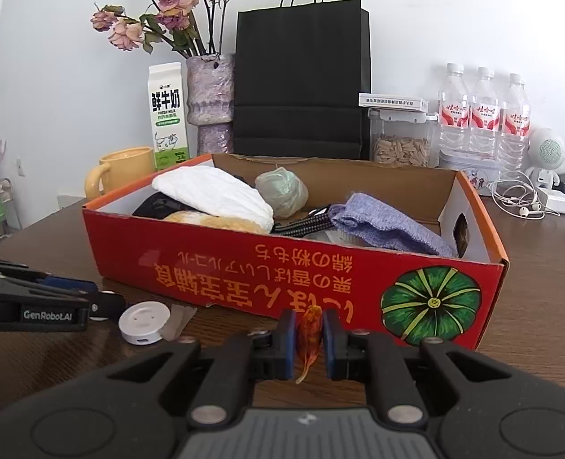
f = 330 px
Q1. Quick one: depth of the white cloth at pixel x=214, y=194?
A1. 29.2 centimeters

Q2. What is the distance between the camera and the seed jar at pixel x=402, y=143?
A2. 52.9 centimeters

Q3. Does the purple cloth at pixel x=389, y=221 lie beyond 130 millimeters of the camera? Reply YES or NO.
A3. YES

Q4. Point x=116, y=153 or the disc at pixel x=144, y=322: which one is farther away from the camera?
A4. point x=116, y=153

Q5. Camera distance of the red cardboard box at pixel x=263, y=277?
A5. 21.1 centimeters

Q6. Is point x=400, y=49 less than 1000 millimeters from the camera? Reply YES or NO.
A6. YES

